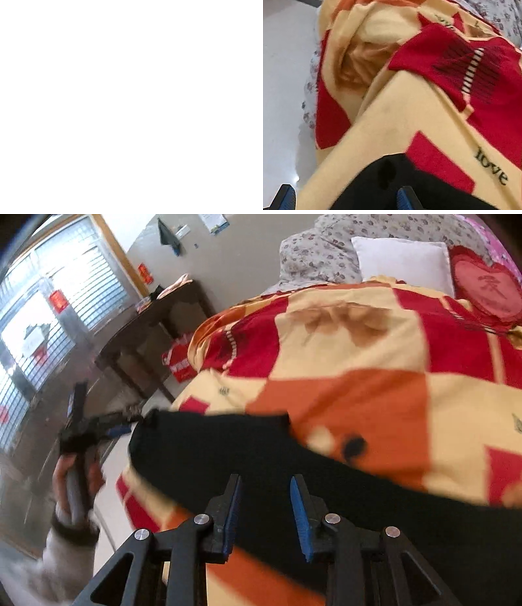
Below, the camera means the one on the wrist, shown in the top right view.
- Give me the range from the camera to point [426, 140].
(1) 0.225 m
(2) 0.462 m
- (1)
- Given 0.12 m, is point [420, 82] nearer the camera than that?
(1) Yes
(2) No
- (2)
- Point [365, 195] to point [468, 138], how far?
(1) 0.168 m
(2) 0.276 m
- (1)
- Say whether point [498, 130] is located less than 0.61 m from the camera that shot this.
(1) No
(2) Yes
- (2)
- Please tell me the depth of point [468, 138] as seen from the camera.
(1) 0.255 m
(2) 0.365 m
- (1)
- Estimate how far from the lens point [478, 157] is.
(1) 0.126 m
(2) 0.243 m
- (2)
